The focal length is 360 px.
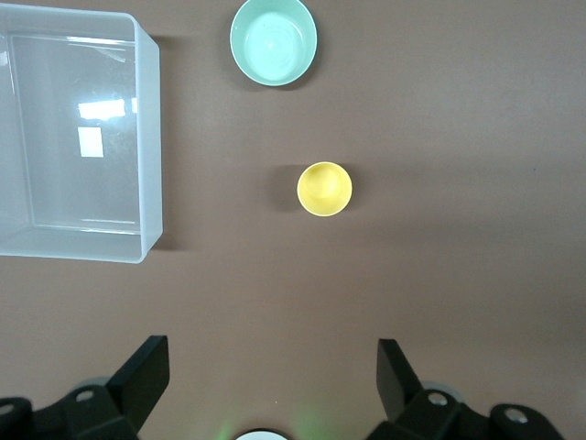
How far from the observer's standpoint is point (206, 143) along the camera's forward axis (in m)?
0.562

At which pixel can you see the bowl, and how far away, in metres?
(273, 42), 0.527 metres

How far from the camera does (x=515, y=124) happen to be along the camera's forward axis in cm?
56.3

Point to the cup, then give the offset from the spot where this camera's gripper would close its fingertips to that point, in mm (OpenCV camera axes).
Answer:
(324, 187), offset (56, -121, 409)

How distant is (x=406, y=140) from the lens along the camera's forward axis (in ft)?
1.858

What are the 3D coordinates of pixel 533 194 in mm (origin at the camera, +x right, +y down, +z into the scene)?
(399, -49, 591)

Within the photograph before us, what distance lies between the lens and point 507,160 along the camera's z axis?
1.892ft

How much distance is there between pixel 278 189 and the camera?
58.2 cm

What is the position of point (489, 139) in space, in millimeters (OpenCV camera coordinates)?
(312, -135, 568)

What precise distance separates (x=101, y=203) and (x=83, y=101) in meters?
0.161

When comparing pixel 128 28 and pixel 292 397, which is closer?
pixel 128 28

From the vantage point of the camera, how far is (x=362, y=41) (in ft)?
1.739

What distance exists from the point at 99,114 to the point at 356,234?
453mm

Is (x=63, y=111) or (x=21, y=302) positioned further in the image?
(x=21, y=302)

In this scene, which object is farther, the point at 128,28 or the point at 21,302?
the point at 21,302

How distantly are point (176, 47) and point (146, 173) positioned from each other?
198 mm

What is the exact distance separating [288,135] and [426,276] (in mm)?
340

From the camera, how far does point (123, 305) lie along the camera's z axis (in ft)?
2.057

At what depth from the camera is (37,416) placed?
102 mm
